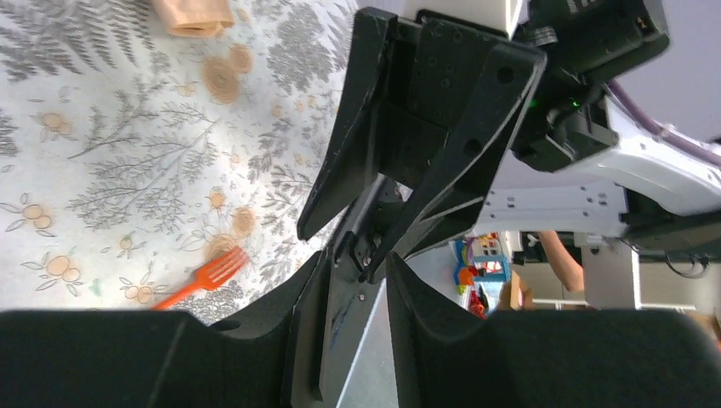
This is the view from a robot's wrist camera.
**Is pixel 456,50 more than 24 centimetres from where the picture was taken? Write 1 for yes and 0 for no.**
0

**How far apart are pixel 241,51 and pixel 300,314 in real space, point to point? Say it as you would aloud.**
thirty-eight centimetres

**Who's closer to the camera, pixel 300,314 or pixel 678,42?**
pixel 300,314

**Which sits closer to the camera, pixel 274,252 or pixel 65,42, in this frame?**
pixel 65,42

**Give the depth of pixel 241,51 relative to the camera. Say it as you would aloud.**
thirty-nine centimetres

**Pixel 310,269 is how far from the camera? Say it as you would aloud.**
twelve centimetres

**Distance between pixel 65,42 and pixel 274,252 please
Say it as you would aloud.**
twenty-five centimetres

